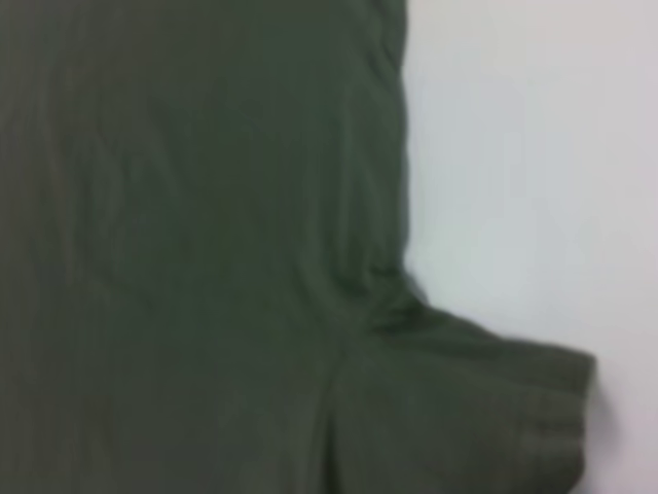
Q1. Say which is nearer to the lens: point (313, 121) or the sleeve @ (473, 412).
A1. the sleeve @ (473, 412)

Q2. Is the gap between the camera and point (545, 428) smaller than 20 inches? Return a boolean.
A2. true

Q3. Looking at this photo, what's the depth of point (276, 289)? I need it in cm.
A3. 34.7 centimetres

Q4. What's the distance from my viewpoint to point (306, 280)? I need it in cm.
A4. 33.8 centimetres

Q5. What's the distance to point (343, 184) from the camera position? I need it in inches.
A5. 13.6 inches

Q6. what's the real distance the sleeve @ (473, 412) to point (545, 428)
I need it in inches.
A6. 1.2 inches

